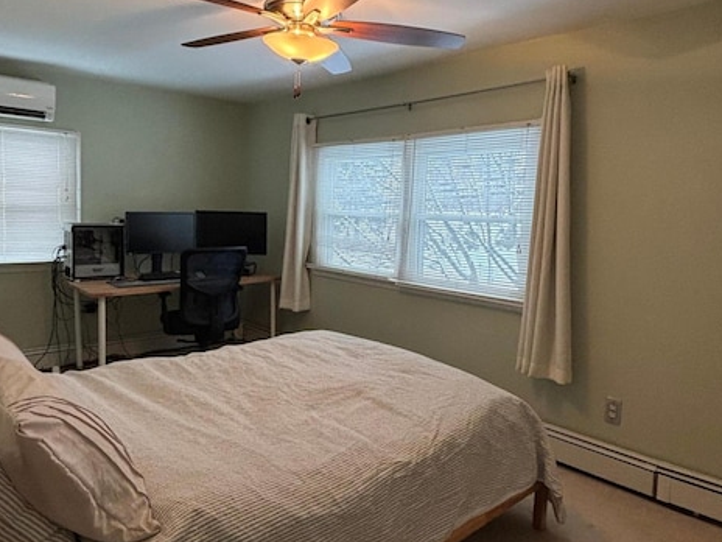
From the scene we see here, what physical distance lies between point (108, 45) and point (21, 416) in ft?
9.07

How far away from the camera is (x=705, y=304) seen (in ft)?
8.29

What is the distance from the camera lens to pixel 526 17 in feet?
8.79

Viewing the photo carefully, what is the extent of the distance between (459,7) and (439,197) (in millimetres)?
1274

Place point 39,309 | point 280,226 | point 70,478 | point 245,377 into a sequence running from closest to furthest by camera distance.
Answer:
point 70,478 → point 245,377 → point 39,309 → point 280,226

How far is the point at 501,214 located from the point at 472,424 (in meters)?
1.61

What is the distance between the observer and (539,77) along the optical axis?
3.00m

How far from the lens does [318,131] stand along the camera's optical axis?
4.40m

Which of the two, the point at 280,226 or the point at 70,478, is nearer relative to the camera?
the point at 70,478

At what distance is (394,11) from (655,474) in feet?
8.51

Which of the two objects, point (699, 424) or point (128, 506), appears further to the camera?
point (699, 424)

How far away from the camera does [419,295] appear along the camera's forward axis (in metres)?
3.73

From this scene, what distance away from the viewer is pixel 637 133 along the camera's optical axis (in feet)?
8.80

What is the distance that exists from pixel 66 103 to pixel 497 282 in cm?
348

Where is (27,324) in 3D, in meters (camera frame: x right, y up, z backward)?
(-2.58, -0.41, -4.07)

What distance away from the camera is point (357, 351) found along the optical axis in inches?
106

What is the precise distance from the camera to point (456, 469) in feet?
6.16

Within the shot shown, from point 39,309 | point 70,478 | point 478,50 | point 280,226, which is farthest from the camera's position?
point 280,226

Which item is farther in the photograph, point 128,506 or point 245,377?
point 245,377

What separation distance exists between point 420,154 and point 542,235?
42.8 inches

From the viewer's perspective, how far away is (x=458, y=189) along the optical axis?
3455mm

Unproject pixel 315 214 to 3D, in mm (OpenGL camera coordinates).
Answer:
(-388, 480, -4481)

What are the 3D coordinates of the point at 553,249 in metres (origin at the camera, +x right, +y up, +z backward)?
(1.03, 0.12, -2.91)
